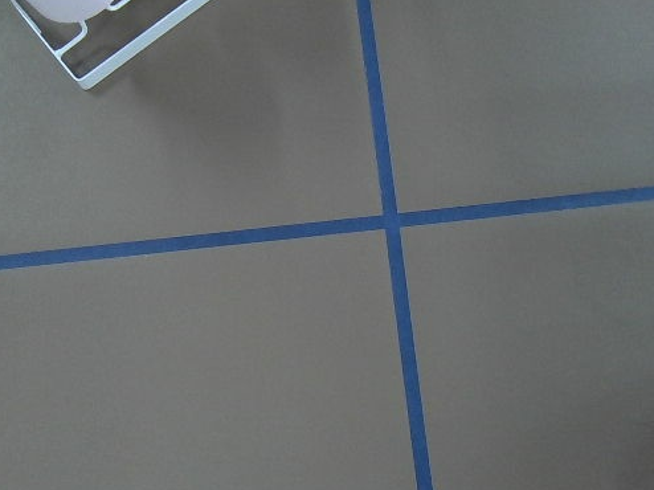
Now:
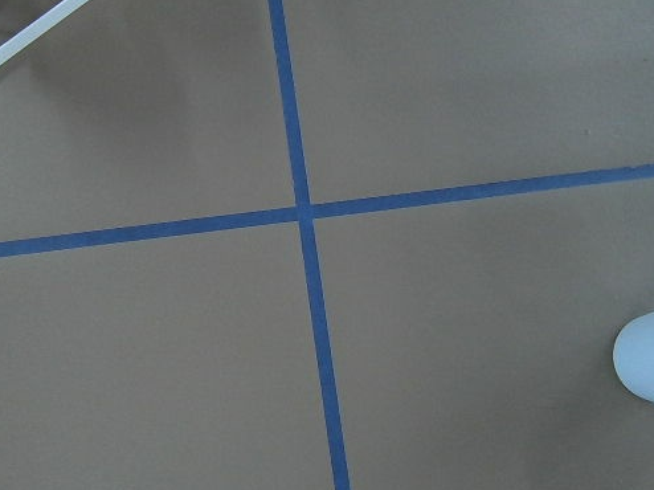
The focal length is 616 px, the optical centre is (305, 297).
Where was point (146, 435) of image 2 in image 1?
[233, 435]
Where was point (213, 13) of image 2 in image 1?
[305, 28]
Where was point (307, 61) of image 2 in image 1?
[396, 73]
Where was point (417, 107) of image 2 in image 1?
[506, 118]
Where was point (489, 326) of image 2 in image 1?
[578, 338]
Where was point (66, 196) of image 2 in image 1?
[162, 203]
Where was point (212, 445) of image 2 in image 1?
[296, 448]
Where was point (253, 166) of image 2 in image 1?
[341, 175]
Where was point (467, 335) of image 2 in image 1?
[556, 347]
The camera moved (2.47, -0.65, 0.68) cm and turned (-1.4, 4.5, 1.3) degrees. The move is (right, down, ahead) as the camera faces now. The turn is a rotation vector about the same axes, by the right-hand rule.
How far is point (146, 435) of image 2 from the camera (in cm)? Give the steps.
In image 1: (233, 435)
Lens distortion: small
With the camera's turn undone = (233, 435) rotated by (1.4, -4.5, -1.3) degrees = (187, 423)
Shift in x = 187 - 146 = 41 px
Pixels from centre = 187 - 305 = -118 px
Depth = (focal length * move right - pixels from centre * move ahead) / shift = (616 * 2.47 - (-118) * 0.68) / 41 = (1521.52 - (-80.24)) / 41 = 1601.76 / 41 = 39.1 cm
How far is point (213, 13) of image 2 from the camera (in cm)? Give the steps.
In image 1: (305, 28)
Lens distortion: small
With the camera's turn undone = (305, 28) rotated by (1.4, -4.5, -1.3) degrees = (250, 10)
Shift in x = 250 - 213 = 37 px
Pixels from centre = 250 - 305 = -55 px
Depth = (focal length * move right - pixels from centre * move ahead) / shift = (616 * 2.47 - (-55) * 0.68) / 37 = (1521.52 - (-37.4)) / 37 = 1558.92 / 37 = 42.1 cm
